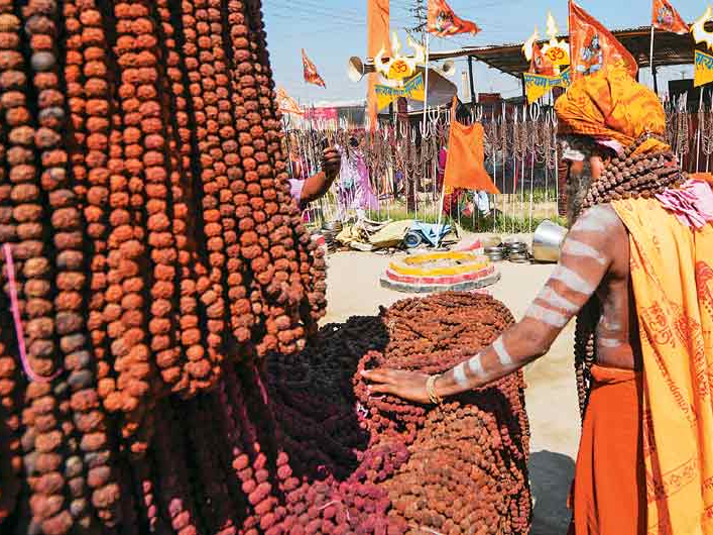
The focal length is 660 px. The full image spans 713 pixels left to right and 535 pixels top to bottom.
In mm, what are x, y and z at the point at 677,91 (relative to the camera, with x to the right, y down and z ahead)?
(7985, -4396, 16934)

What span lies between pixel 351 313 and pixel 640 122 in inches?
248

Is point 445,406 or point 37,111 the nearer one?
point 37,111

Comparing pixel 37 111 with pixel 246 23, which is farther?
pixel 246 23

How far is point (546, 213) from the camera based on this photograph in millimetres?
16277

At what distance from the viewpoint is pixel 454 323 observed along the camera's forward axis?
2.93 meters

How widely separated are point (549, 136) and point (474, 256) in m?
6.29

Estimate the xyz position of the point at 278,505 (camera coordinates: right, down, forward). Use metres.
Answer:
(-0.20, 0.60, 1.65)

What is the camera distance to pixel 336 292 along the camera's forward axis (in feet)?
30.8

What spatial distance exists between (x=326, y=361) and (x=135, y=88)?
4.92 ft

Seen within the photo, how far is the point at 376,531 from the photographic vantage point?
5.62 ft

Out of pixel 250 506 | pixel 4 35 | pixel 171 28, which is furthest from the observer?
pixel 250 506

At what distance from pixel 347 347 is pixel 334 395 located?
377 mm

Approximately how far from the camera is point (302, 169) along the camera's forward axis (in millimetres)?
16680

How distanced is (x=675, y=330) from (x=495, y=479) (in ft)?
2.58

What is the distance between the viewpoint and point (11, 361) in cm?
104

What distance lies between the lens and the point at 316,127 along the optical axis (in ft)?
60.3

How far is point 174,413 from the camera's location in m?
1.45

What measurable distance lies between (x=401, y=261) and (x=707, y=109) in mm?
9583

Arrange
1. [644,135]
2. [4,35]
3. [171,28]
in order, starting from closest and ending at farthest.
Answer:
1. [4,35]
2. [171,28]
3. [644,135]

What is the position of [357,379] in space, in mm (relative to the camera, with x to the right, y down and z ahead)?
(2, 393, 2321)

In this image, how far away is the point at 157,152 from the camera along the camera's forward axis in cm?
121

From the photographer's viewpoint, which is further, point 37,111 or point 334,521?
point 334,521
